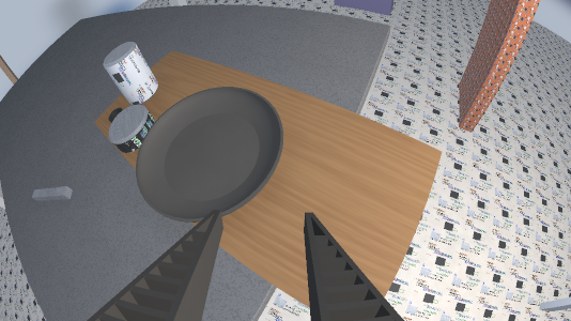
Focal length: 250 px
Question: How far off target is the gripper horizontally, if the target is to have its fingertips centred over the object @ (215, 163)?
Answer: Approx. 18.4 cm

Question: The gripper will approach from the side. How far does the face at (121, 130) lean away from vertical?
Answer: Approx. 90 deg

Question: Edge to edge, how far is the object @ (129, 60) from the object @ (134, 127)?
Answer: Approx. 3.4 cm

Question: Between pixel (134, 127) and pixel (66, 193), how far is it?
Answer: Approx. 19.0 cm

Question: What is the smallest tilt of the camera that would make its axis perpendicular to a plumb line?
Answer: Approx. 58 deg

